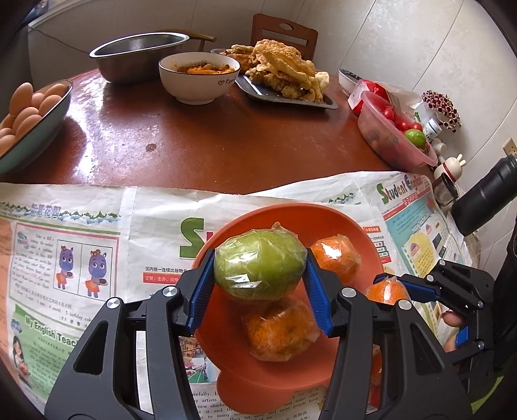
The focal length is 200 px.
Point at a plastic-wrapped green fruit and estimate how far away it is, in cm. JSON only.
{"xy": [261, 264], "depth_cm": 9.2}
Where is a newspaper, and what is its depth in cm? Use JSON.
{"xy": [99, 260], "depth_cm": 11.1}
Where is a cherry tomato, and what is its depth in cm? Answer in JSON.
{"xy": [388, 112], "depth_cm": 33.0}
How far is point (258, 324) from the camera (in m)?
0.100
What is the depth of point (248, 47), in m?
0.344
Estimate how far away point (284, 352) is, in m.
0.091
